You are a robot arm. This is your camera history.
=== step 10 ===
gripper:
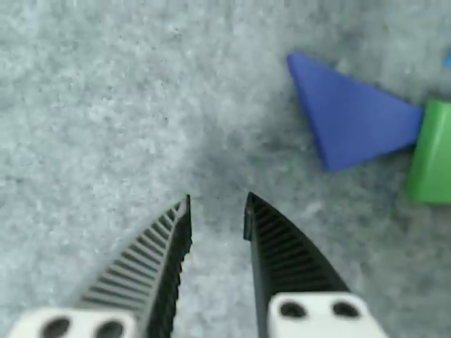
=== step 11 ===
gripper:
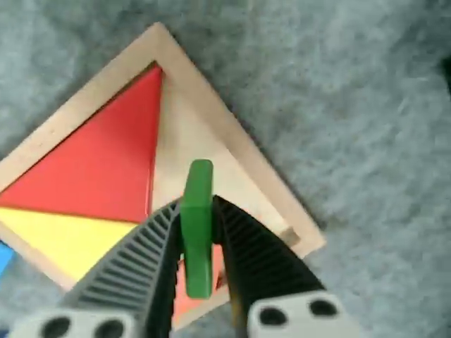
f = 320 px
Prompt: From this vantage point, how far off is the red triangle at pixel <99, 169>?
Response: It's about 13.3 cm away.

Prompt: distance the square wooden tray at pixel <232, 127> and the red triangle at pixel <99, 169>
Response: Roughly 5.9 cm.

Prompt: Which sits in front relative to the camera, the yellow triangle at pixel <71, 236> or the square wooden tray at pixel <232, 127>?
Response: The square wooden tray.

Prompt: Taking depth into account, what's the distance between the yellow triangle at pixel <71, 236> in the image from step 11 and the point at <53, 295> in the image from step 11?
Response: About 4.8 cm, straight-line.

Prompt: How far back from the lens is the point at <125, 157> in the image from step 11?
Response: Looks like 13.1 cm.

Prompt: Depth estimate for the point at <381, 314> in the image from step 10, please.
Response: Close to 12.5 cm.

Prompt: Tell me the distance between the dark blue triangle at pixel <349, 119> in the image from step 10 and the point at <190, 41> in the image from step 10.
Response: The distance is about 6.6 cm.

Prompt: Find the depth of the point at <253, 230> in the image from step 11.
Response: Roughly 10.4 cm from the viewpoint.

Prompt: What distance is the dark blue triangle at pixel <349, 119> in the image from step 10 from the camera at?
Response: Maybe 10.9 cm.

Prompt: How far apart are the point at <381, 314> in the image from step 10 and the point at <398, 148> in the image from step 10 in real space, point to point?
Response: approx 6.6 cm

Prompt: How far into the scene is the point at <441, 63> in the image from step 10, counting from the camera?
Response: 11.4 cm or so.

